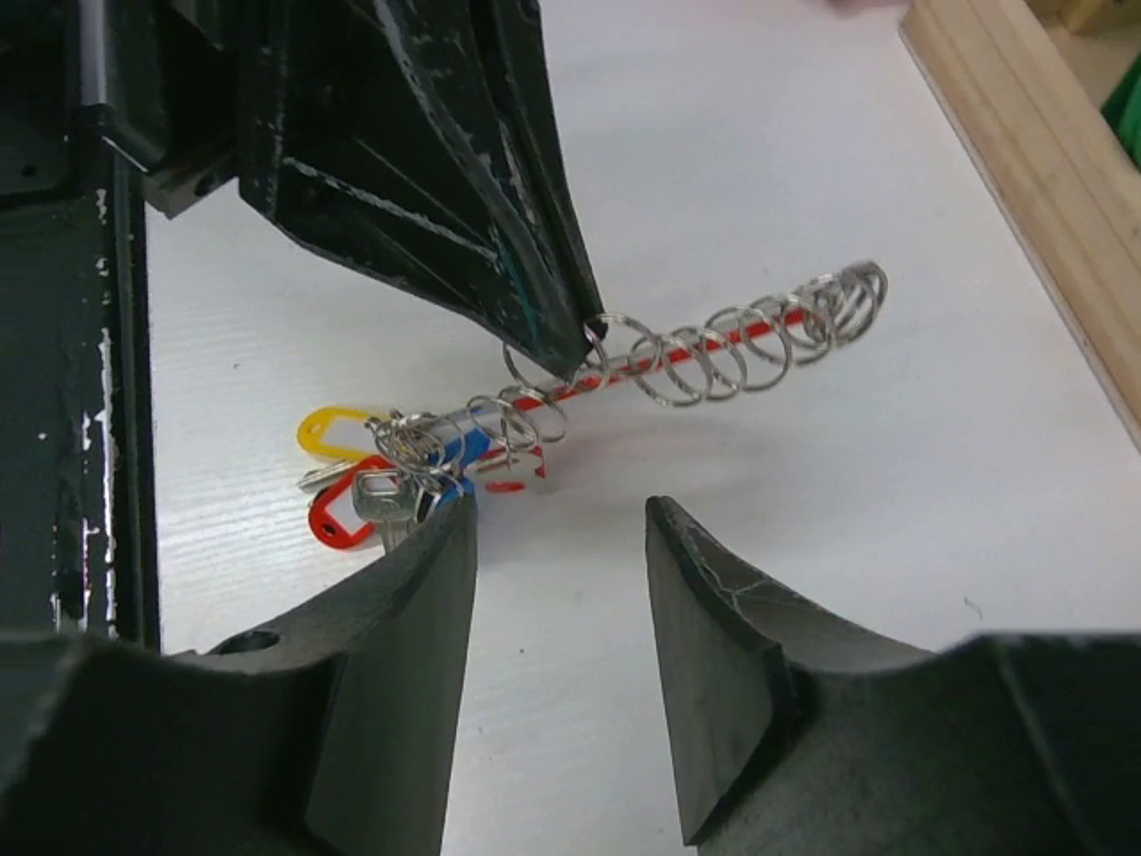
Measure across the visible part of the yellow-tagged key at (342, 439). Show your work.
Real size ~ 2.1 cm
Opposite edges: (341, 459), (345, 408)
Size in the image = sqrt((345 - 341)**2 + (459 - 408)**2) = 51 px
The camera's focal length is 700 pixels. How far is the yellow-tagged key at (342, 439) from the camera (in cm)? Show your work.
Depth = focal length * real size / size in the image = 700 * 2.1 / 51 = 28.8 cm
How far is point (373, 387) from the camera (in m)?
0.283
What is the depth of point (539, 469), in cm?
27.7
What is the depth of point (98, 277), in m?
0.284
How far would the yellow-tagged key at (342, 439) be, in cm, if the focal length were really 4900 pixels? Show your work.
Depth = focal length * real size / size in the image = 4900 * 2.1 / 51 = 201.8 cm
